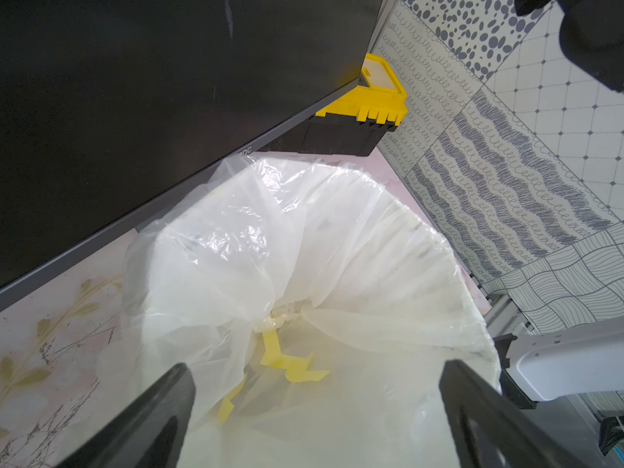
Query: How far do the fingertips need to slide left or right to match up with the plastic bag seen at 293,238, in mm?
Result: About 21 mm to the left, I think.
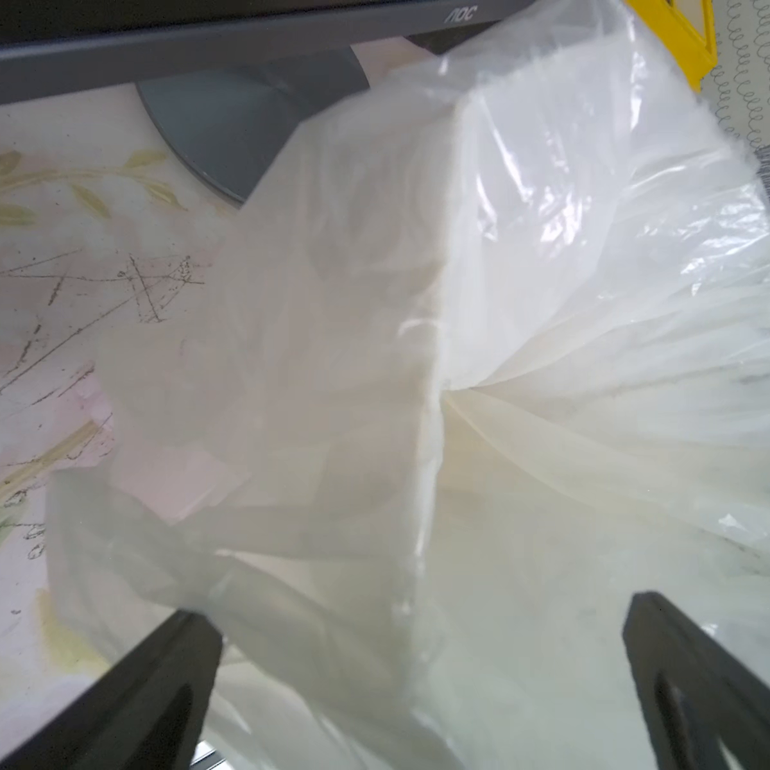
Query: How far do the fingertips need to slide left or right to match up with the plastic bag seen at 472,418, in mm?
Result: About 32 mm to the right, I think.
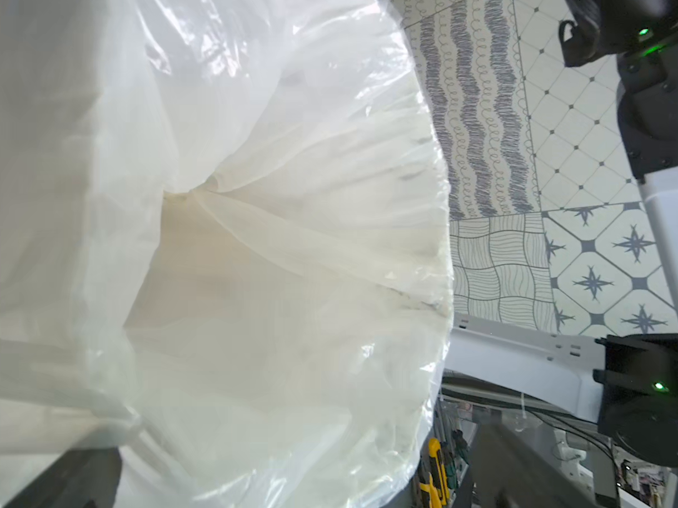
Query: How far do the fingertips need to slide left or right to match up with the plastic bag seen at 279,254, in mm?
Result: About 14 mm to the left, I think.
